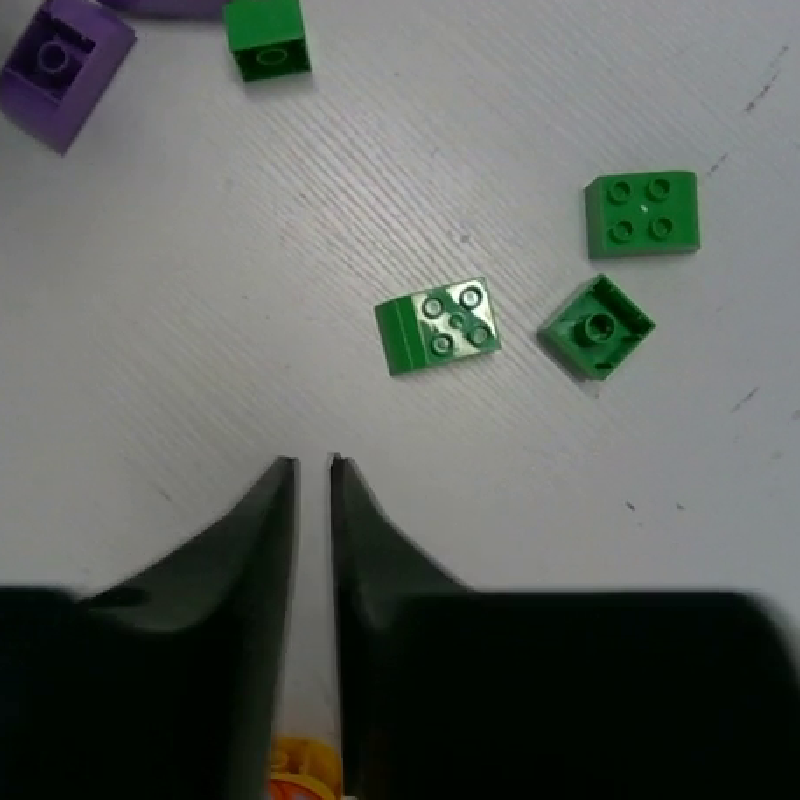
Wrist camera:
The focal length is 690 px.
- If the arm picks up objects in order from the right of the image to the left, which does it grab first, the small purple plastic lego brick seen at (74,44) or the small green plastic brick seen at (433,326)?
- the small green plastic brick
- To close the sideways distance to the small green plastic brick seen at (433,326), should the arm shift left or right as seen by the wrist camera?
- right
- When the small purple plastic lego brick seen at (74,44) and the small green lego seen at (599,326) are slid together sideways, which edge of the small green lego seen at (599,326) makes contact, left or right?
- left
